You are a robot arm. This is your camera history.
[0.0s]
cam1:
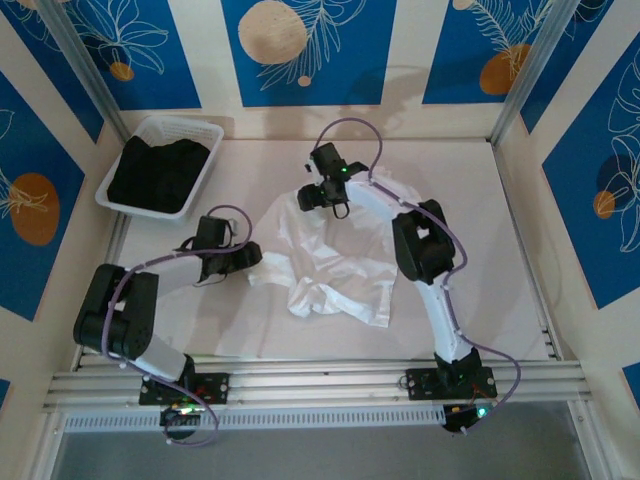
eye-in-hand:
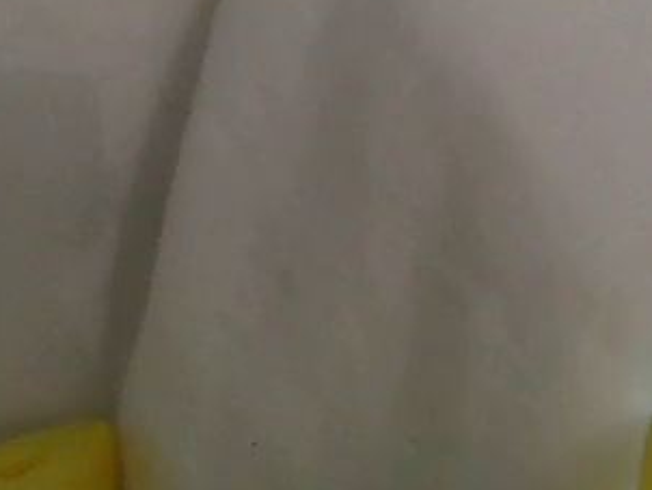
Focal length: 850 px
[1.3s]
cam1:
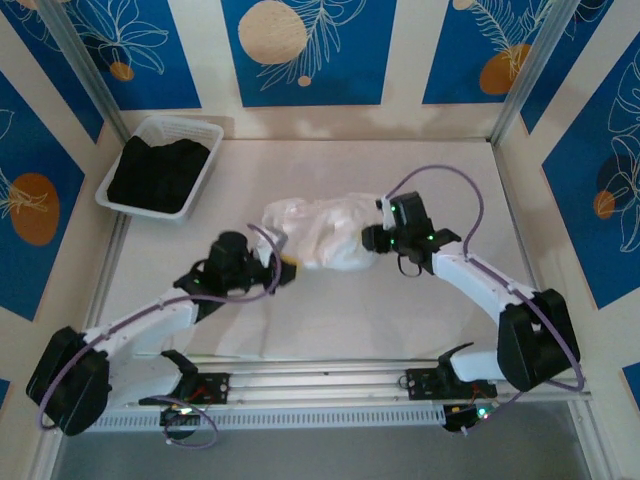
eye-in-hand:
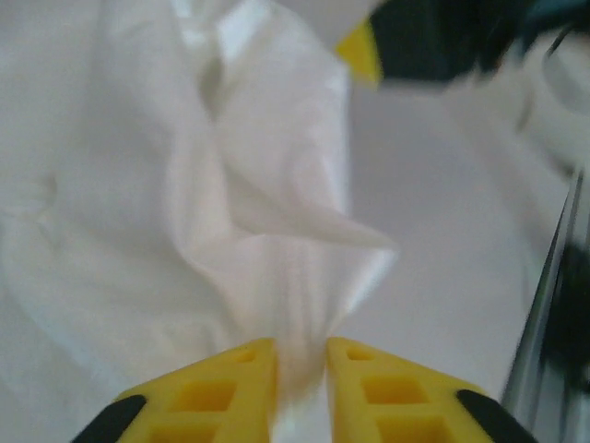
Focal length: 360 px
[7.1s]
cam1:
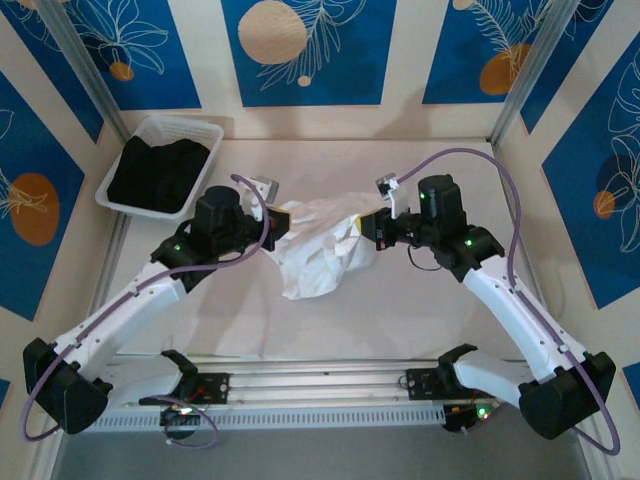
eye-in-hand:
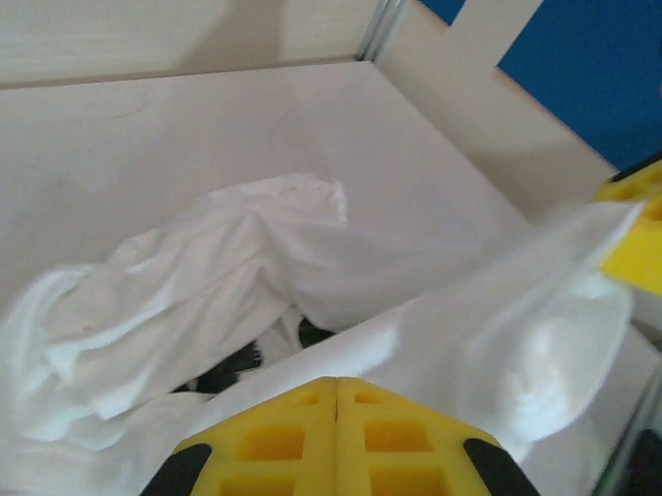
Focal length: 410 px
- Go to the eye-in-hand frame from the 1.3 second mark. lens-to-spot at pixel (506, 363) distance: 311 mm
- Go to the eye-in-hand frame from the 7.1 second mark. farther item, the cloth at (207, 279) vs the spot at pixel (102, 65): the spot at pixel (102, 65)
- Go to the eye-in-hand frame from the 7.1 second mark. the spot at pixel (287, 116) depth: 599 mm
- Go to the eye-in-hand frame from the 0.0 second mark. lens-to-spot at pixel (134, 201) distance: 96 mm
